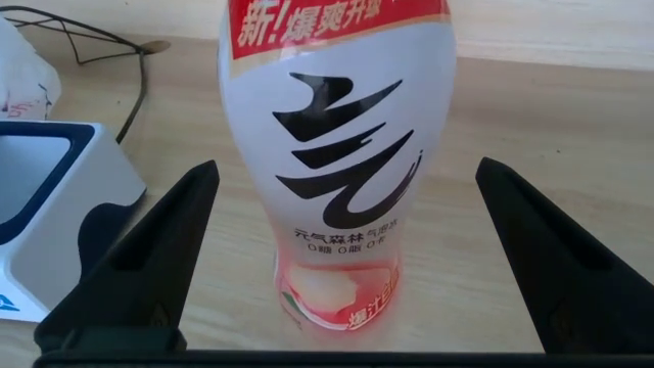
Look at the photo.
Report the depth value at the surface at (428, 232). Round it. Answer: I'd estimate 0.24 m.
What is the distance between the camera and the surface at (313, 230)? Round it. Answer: That's 0.10 m.
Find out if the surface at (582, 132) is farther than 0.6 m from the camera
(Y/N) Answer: N.
